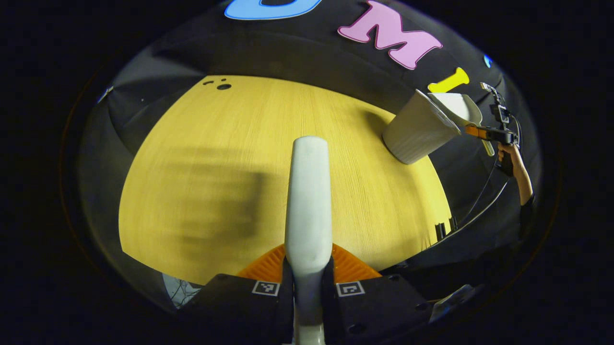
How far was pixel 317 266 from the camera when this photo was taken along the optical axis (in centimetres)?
9.6

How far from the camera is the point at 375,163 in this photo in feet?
1.286

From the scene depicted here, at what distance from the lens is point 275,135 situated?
0.327 meters

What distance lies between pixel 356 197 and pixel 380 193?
0.080m

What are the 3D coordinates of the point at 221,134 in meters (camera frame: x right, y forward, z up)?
(-0.183, 0.283, 0.101)

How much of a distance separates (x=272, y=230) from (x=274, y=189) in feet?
0.265

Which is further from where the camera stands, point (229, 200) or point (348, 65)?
point (348, 65)

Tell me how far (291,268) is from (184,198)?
9.04 inches

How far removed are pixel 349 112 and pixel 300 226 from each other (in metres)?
0.504

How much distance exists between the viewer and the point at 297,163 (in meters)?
0.138

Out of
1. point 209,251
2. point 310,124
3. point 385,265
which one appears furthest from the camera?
point 310,124

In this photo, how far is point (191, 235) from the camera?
0.180 meters

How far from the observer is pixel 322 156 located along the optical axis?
14.4 centimetres

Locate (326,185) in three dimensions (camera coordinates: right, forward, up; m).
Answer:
(0.017, 0.131, -0.009)

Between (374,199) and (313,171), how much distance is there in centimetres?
25.8

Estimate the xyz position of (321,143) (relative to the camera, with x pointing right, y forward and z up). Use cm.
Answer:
(1.5, 15.2, 3.8)

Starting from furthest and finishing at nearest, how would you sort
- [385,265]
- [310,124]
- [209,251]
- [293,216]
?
[310,124], [385,265], [209,251], [293,216]

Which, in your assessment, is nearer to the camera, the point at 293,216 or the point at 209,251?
the point at 293,216

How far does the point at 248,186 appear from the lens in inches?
10.14

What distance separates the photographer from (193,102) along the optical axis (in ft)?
0.984

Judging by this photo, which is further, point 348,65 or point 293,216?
point 348,65

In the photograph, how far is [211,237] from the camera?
0.630 feet

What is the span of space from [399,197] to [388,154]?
16.3 cm
